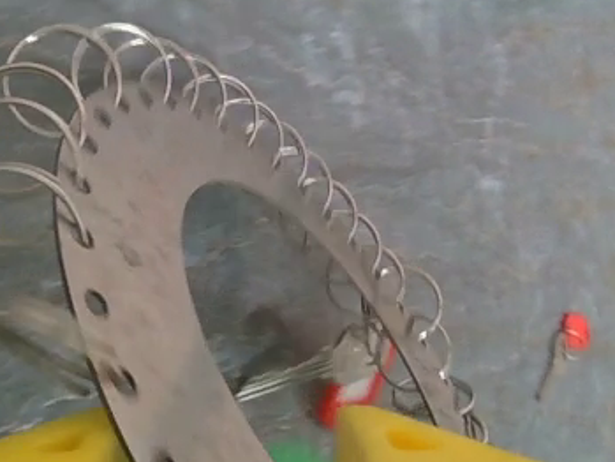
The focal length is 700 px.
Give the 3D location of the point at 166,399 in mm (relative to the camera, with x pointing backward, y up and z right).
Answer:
(-92, -22, -19)

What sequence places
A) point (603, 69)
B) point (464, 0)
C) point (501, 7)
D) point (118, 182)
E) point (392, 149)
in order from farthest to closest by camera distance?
1. point (603, 69)
2. point (501, 7)
3. point (464, 0)
4. point (392, 149)
5. point (118, 182)

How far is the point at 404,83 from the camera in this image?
0.934 feet

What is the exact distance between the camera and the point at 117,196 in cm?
11.5

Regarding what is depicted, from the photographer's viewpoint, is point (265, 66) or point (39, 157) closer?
point (39, 157)

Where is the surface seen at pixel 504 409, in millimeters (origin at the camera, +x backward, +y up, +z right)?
(-368, -89, 98)

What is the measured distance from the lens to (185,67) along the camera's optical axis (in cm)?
18.2

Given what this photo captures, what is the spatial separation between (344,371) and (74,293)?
16.0cm

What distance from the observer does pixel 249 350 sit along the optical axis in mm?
205

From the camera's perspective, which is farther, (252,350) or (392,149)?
(392,149)

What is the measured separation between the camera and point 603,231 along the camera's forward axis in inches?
20.88

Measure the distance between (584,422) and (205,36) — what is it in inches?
15.60

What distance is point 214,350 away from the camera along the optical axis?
0.632 ft

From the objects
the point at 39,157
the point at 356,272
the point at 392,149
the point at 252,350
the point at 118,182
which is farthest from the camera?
the point at 392,149

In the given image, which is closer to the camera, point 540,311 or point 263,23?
point 263,23

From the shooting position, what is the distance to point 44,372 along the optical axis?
14.9 cm

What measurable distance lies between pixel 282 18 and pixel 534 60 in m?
0.244

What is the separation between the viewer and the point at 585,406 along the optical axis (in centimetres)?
48.3

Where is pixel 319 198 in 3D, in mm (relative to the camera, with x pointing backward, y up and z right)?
(-231, 11, 4)

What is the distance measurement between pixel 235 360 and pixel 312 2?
121 mm

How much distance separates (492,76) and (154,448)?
1.042 feet

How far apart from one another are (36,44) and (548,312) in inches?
13.96

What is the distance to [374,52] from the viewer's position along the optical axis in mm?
266
